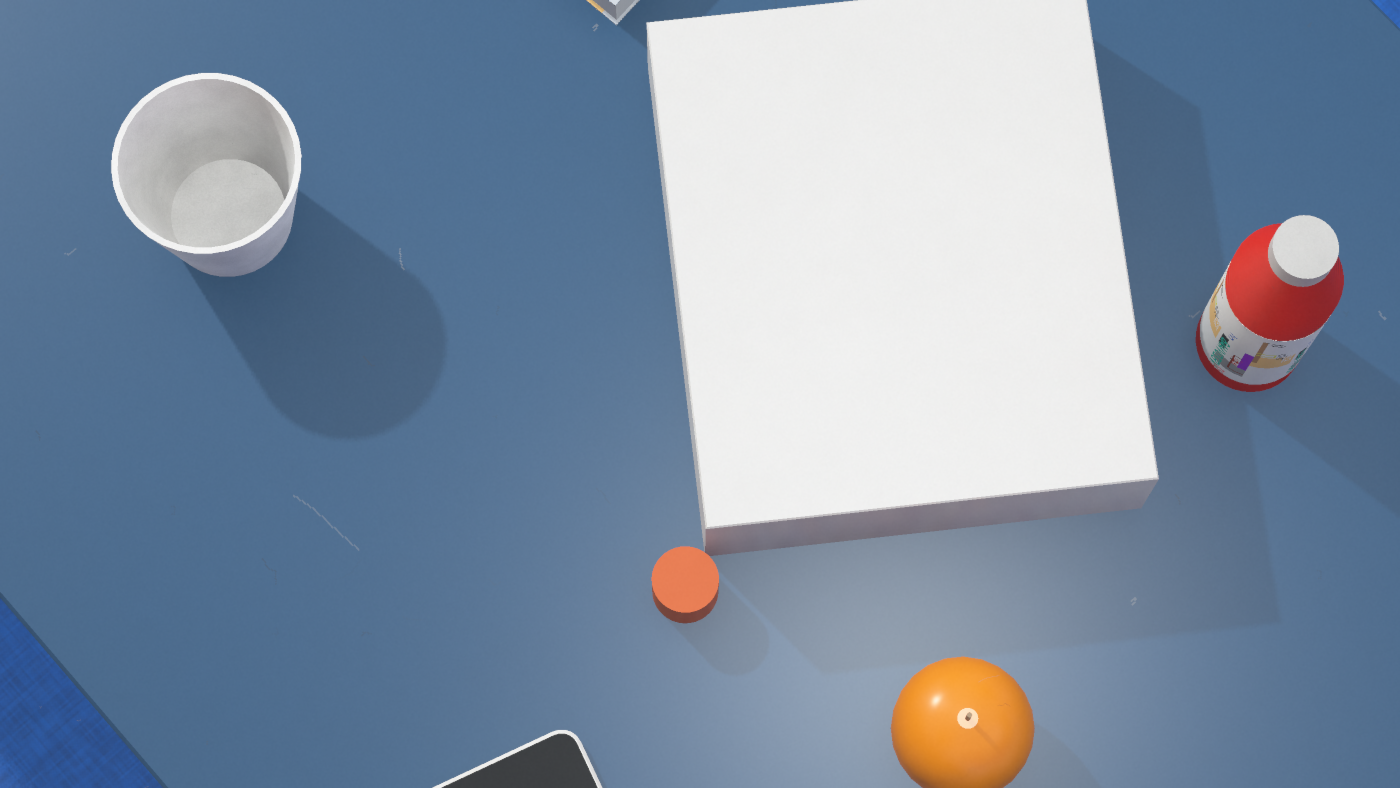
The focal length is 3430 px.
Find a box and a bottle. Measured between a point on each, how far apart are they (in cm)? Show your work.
Box: at (897, 270), depth ≈ 164.4 cm
Bottle: at (1271, 304), depth ≈ 157.7 cm
Difference across the image ≈ 16.9 cm
Depth difference = 164.4 − 157.7 = 6.7 cm
Straight-line distance = √(difference across the image² + depth difference²) = √(16.9² + 6.7²) = 18.2 cm
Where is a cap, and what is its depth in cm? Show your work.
Position in the image: (685, 584)
Edge pixels: (685, 546), (685, 622)
Size in pixels = 622 − 546 = 76 px
Real size ≈ 3.6 cm
Distance from the camera = focal length × real size / size in pixels = 3430 × 3.6 / 76 = 162.5 cm
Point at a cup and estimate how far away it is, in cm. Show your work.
Position in the image: (210, 172)
Edge pixels: (130, 113), (292, 220)
Size in pixels = √((292 − 130)² + (220 − 113)²) = 194 px
Real size ≈ 9.4 cm
Distance from the camera = focal length × real size / size in pixels = 3430 × 9.4 / 194 = 166.2 cm
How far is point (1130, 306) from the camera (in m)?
1.640
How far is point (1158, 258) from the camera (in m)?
1.714
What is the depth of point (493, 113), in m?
1.732
